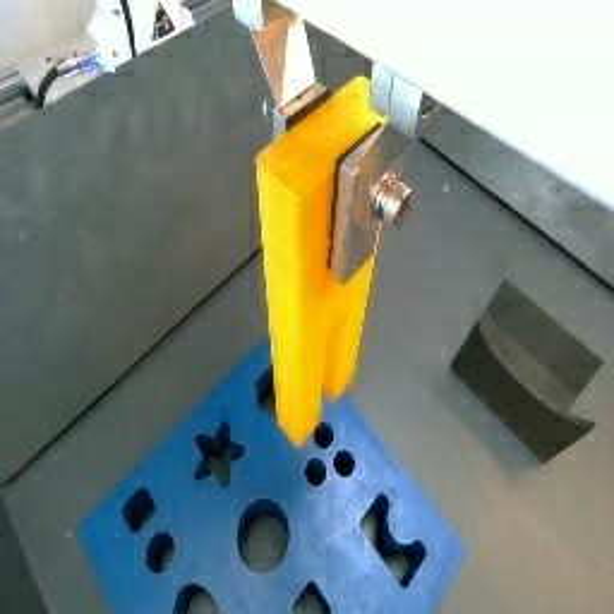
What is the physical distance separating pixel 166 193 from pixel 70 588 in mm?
297

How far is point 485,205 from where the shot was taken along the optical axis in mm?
549

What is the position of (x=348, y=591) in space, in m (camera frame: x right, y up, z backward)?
(0.038, -0.165, -0.290)

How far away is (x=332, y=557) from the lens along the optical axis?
0.985 ft

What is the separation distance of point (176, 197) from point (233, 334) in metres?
0.132

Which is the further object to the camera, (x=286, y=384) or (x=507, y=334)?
(x=507, y=334)

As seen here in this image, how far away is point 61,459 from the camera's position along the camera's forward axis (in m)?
0.373

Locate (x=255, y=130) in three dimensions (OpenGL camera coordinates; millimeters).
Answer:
(-55, 166, -464)

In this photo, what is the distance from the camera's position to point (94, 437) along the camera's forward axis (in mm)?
383

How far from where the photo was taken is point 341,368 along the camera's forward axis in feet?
0.722

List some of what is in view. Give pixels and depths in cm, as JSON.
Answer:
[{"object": "blue block", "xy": [202, 504], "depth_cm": 31.3}]

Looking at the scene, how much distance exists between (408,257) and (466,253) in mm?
82

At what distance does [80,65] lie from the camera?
0.627 metres

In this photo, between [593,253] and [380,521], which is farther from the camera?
[593,253]

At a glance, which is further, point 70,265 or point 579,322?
point 579,322

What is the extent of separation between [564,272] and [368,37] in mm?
542

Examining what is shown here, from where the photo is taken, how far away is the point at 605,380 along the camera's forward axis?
1.423 ft

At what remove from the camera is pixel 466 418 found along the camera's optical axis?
0.408 metres
